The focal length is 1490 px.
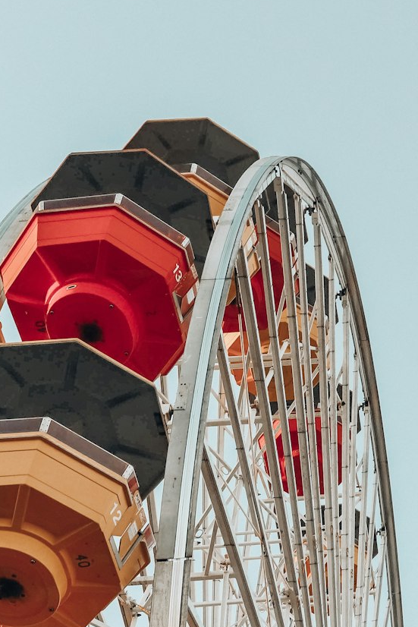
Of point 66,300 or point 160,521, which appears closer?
point 160,521

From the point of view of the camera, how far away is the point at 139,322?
1462 cm

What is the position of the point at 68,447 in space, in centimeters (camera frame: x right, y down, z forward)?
(-109, 104, 1155)

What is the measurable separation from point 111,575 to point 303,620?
9.26 feet

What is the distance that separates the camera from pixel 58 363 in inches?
498

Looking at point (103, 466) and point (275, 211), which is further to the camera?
point (275, 211)

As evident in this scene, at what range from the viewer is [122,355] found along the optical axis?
14454mm

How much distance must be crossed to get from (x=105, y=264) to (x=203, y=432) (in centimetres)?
364

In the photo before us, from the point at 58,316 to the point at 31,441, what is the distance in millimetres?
3170

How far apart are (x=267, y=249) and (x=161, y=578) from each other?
594cm

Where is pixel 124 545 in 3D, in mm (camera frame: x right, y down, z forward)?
(-688, 1897, 12126)

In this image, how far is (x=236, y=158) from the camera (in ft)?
60.7

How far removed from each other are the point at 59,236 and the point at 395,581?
859cm

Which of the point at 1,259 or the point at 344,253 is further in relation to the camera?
the point at 344,253

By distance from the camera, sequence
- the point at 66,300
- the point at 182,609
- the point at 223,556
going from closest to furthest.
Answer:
1. the point at 182,609
2. the point at 66,300
3. the point at 223,556

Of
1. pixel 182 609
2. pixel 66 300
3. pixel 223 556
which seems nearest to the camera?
pixel 182 609

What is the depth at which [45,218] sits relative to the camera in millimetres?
14646

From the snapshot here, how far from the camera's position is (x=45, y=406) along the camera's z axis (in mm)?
12792

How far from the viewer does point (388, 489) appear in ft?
68.4

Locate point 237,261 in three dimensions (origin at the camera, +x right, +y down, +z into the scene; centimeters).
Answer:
(26, -47, 1375)

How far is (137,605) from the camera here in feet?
45.5

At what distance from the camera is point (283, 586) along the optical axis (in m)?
18.8

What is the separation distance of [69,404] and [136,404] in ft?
1.96
